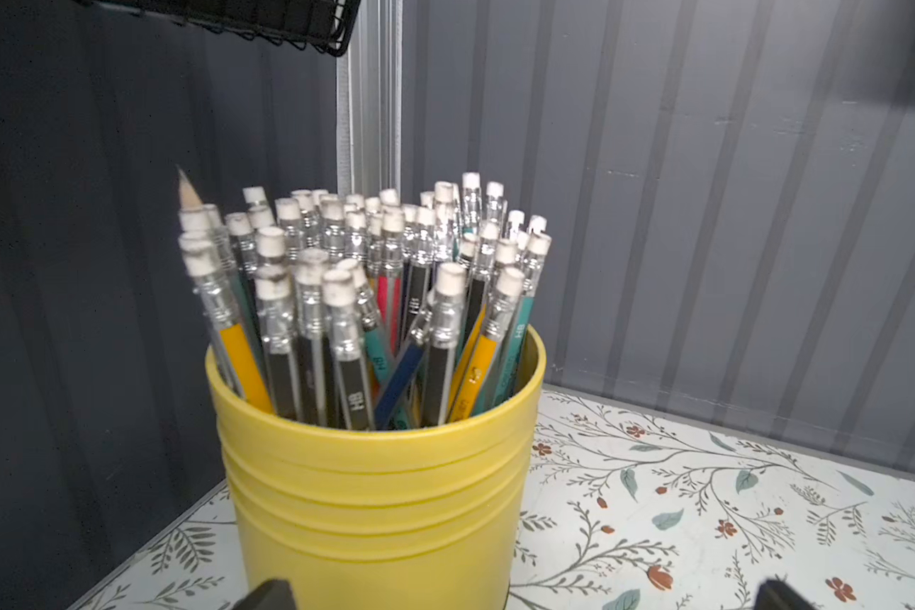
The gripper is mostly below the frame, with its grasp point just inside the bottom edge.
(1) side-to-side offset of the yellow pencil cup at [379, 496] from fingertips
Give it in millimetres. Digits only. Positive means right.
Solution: -40
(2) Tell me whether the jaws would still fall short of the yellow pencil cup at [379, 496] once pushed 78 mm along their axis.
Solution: no
